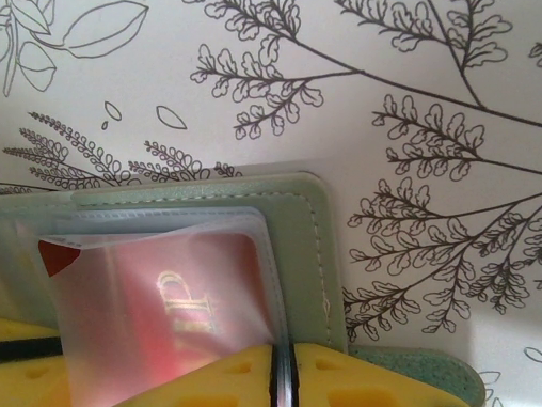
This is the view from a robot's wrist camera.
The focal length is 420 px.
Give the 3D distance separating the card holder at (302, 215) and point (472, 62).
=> Roughly 0.039 m.
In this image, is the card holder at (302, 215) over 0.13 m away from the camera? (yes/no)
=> No.
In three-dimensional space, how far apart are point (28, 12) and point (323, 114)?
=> Roughly 0.063 m.
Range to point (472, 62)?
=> Roughly 0.065 m.
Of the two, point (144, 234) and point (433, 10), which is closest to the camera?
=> Point (433, 10).
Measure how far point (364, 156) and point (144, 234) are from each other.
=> Roughly 0.050 m.
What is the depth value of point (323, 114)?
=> Roughly 0.075 m.
